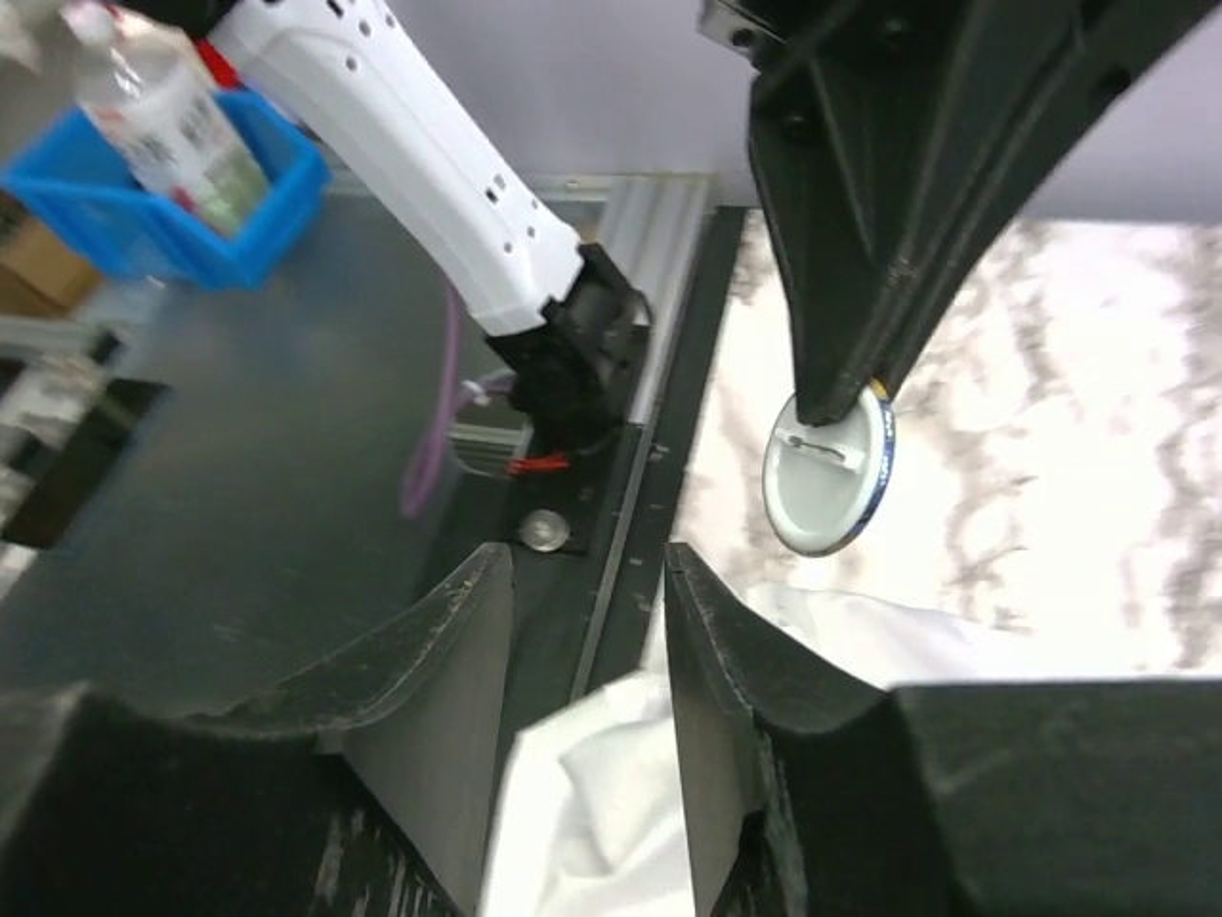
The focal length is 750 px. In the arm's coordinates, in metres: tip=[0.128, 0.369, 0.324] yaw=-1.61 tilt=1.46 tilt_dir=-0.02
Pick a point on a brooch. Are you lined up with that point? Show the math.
Brooch: pixel (829, 472)
Where the gripper would land if lowered straight down: (683, 816)
Offset right in the picture: about 0.052 m
Offset up in the picture: about 0.022 m
Picture right, in the arm's axes = (cos(yaw), sin(yaw)) = (cos(-1.61), sin(-1.61)) = (-0.039, -0.999)
Picture up, in the arm's axes = (-sin(yaw), cos(yaw)) = (0.999, -0.039)
Move = offset right * picture right + offset up * picture up = 0.052 * (-0.039, -0.999) + 0.022 * (0.999, -0.039) = (0.020, -0.053) m
New position = tip + move = (0.128, 0.369) + (0.020, -0.053) = (0.148, 0.316) m
Distance to move = sqrt(0.020^2 + (-0.053)^2) = 0.057 m
Lined up (within 0.02 m)? 0.057 >= 0.02, so no
